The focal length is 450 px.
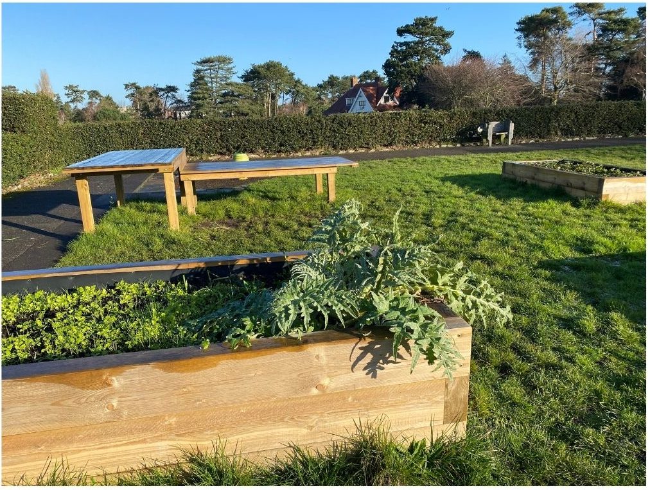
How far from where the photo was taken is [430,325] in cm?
159

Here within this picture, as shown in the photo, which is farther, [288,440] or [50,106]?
[50,106]

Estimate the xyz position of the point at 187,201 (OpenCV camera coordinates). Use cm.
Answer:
(-196, -62, 644)

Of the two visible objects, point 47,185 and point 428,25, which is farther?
point 428,25

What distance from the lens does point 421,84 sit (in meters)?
31.3

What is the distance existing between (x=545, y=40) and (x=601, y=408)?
102 feet

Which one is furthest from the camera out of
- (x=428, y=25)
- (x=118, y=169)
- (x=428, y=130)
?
(x=428, y=25)

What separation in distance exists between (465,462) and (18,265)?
480cm

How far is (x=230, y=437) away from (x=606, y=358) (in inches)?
83.8

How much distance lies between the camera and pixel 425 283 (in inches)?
81.1

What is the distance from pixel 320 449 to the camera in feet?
5.78

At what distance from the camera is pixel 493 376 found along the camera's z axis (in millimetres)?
2426

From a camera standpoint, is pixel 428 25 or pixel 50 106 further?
pixel 428 25

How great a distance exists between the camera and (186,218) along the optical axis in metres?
6.22

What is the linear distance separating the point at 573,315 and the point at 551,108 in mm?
16865

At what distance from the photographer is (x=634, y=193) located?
19.4ft

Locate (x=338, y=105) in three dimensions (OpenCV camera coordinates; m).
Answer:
(1.41, -14.95, 48.22)

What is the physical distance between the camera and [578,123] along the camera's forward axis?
57.8 feet

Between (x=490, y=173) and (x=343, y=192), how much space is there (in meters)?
3.30

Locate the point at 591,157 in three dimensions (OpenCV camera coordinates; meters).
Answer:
(6.82, -2.24, 11.51)

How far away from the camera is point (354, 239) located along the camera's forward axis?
2.21 m

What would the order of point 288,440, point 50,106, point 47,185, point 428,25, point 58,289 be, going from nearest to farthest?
point 288,440 < point 58,289 < point 47,185 < point 50,106 < point 428,25

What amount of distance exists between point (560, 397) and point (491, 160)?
9.55m
